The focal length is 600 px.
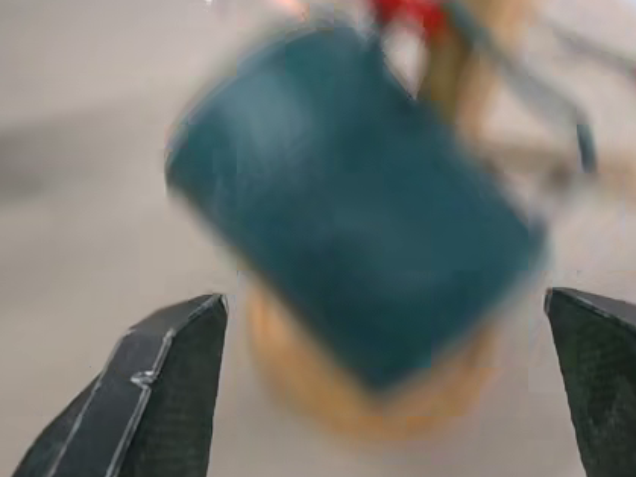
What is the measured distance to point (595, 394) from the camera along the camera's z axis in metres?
0.084

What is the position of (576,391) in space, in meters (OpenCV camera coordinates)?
(0.040, 0.024, 0.092)

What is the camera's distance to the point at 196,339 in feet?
0.280

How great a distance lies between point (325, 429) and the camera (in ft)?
0.809

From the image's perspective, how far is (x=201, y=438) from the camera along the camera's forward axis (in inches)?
3.39

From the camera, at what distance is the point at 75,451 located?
0.061m

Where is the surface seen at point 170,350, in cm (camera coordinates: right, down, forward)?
(-1.8, 1.4, 7.4)

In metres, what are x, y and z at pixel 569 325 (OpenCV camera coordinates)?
(0.040, 0.014, 0.095)

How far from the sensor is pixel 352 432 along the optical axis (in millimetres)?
245

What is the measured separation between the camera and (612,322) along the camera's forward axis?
79 millimetres

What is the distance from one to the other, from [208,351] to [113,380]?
0.025m

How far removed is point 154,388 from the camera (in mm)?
68

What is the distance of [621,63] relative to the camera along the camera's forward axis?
0.512 m
